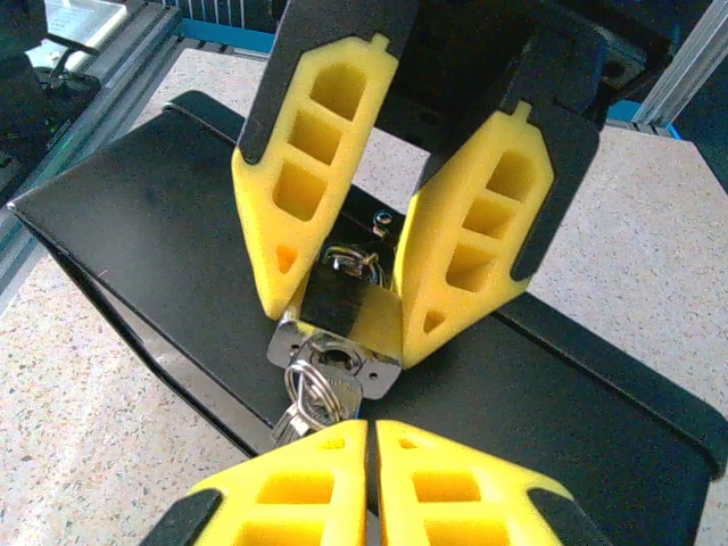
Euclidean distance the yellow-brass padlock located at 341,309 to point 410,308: 1.6 centimeters
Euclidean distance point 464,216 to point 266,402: 7.2 centimeters
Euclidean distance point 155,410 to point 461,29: 28.4 centimeters
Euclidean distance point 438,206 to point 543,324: 6.5 centimeters
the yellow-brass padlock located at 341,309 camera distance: 10.7 centimeters
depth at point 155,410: 28.9 centimeters
